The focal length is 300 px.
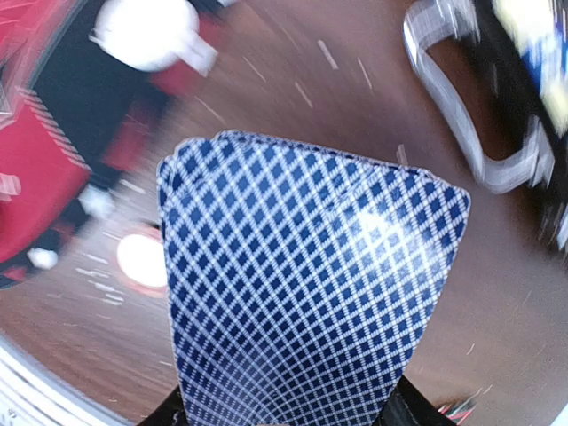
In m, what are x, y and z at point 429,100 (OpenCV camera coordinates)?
(0.080, -0.062, 0.150)

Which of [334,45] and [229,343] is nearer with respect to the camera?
[229,343]

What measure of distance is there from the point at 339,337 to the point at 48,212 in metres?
0.174

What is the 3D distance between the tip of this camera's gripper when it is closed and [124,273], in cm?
11.1

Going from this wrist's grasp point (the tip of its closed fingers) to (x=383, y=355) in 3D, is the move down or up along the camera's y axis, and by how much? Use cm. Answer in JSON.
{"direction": "up", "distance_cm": 2.0}

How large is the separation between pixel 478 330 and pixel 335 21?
0.722 feet

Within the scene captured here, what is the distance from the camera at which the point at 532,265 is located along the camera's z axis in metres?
0.171

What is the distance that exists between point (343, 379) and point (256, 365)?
0.023m

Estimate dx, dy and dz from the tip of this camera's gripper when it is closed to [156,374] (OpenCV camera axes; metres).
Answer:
(-0.085, 0.050, 0.068)

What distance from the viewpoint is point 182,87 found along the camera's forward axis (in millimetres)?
138

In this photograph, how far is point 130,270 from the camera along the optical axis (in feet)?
0.488

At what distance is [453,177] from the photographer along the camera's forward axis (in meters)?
0.156

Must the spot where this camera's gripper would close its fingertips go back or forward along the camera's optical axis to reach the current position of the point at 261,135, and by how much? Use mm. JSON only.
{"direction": "forward", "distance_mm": 54}

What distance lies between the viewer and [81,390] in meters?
0.159

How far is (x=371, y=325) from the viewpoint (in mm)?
62

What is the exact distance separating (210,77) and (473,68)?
0.493 ft

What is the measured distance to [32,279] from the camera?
5.74 inches

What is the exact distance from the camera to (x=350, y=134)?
0.490 ft

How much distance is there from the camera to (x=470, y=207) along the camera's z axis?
16.3 centimetres

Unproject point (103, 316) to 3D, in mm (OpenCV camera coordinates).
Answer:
(-113, 65, 153)

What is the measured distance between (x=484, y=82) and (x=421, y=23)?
53 mm

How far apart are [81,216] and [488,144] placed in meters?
0.243

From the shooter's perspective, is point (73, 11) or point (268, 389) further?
point (73, 11)

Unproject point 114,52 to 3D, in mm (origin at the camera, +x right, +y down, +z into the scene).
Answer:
(-95, -86, 131)

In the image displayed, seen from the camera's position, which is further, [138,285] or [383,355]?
[138,285]
